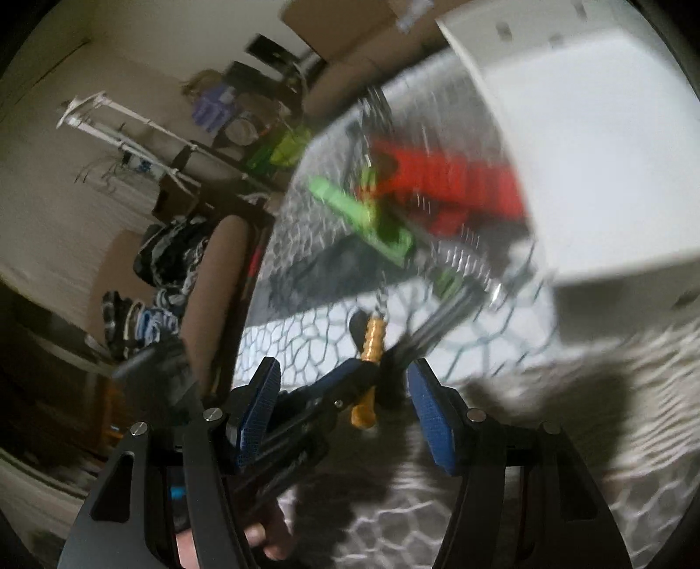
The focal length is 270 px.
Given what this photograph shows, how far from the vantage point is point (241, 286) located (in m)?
0.906

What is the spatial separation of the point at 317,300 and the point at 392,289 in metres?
0.115

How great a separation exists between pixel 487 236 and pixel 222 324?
2.820ft

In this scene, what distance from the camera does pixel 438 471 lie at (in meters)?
0.152

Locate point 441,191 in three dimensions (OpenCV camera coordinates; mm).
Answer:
(73, -75, 182)

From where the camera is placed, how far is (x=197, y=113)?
1.440m

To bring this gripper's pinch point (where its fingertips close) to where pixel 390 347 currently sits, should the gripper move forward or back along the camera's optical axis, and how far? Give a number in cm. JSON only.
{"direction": "forward", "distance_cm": 10.0}

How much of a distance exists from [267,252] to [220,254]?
476mm

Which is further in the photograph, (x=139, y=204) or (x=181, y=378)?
(x=139, y=204)

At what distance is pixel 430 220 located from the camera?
217 millimetres

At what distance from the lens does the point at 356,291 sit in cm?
28.8

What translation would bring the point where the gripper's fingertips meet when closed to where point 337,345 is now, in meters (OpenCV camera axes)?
(-0.007, 0.019, 0.148)

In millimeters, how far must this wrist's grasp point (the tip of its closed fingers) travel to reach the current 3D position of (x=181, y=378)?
110

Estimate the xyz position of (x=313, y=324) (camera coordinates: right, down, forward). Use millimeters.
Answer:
(-37, 40, 323)

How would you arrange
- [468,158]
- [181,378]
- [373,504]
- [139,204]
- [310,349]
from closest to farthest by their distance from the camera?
[181,378]
[373,504]
[468,158]
[310,349]
[139,204]

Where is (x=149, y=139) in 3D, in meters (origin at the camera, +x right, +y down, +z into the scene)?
(-1.256, -0.980, 1.197)

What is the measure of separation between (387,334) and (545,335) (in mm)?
136

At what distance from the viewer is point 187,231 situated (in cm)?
97.3

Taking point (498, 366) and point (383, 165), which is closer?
point (498, 366)

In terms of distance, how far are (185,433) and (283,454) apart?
2.34 inches

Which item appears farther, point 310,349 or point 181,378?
point 310,349

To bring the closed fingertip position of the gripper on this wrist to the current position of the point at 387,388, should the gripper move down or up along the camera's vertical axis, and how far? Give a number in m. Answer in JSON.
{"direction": "down", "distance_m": 0.045}

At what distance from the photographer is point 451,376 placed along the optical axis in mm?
178

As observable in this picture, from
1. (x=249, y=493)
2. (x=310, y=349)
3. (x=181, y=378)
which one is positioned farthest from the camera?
(x=310, y=349)

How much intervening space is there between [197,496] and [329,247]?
1.100ft

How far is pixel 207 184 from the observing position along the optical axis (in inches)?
36.65

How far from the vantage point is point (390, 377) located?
214mm
